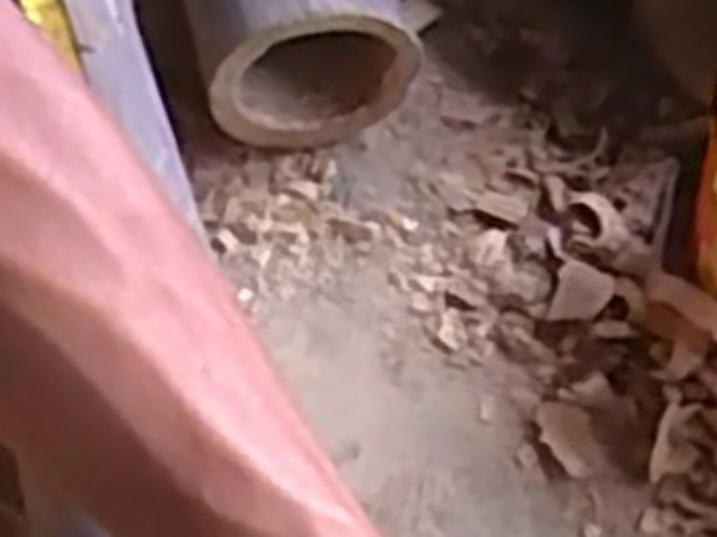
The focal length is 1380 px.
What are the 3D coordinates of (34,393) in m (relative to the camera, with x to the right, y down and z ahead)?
(-0.062, 0.024, 0.267)

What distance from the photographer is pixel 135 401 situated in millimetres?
260

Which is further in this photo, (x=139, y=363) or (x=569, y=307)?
(x=569, y=307)

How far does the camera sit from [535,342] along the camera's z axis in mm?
513

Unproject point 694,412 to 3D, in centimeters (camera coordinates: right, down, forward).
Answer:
(11.8, 5.0, 47.9)

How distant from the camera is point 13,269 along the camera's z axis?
0.845 feet

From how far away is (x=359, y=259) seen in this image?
1.775 feet

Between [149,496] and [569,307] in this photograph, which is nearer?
[149,496]

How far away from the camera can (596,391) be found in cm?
49.8

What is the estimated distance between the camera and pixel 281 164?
0.565 meters

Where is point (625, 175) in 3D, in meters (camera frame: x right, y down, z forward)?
(0.106, -0.037, 0.541)

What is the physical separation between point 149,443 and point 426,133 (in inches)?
12.86

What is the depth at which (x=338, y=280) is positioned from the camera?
537 millimetres

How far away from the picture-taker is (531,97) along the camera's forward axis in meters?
0.575

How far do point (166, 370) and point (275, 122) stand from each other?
30.7 centimetres

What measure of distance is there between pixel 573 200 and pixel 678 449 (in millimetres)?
110

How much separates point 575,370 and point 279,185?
0.144 meters

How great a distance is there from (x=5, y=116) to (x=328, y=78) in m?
0.319

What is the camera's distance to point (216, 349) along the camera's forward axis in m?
0.270

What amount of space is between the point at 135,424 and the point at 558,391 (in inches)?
10.51
